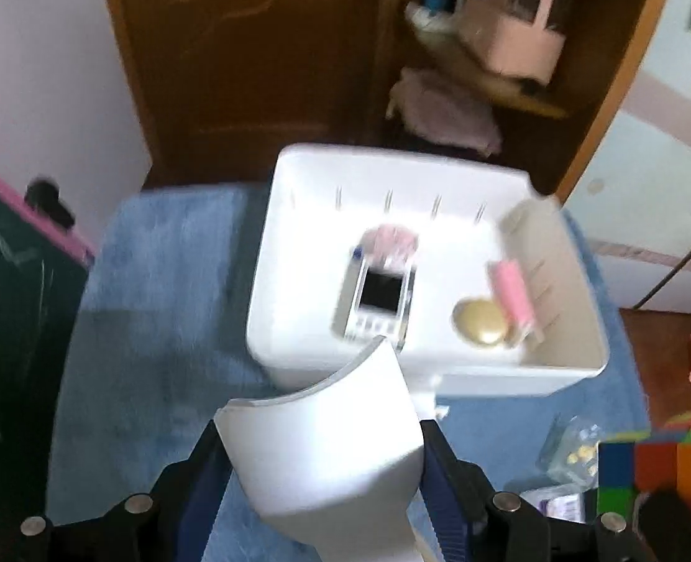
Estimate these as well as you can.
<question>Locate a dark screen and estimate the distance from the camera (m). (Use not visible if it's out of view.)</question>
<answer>(381, 294), 0.364 m</answer>
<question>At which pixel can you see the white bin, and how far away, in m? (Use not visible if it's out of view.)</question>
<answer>(294, 263), 0.407 m</answer>
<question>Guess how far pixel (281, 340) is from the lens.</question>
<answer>approx. 0.354 m</answer>
